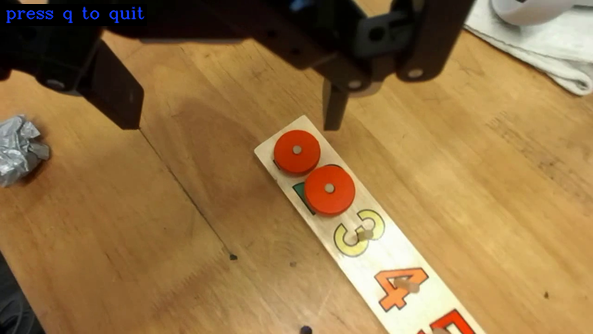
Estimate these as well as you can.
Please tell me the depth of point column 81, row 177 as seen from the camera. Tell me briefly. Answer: Depth: 28.7 cm.
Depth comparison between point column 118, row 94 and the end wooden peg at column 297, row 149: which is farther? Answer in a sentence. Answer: The end wooden peg at column 297, row 149 is the more distant one.
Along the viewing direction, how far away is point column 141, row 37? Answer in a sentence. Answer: I'd say 9.6 cm.
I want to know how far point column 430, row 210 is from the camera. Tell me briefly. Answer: 26.9 cm, roughly.
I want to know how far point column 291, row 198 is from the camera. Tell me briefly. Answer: About 27.2 cm from the camera.
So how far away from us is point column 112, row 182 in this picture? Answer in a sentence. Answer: It's about 28.4 cm away.
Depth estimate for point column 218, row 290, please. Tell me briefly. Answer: Somewhere near 25.8 cm.
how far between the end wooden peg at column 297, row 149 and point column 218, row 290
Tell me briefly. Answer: Roughly 12.3 cm in a straight line.
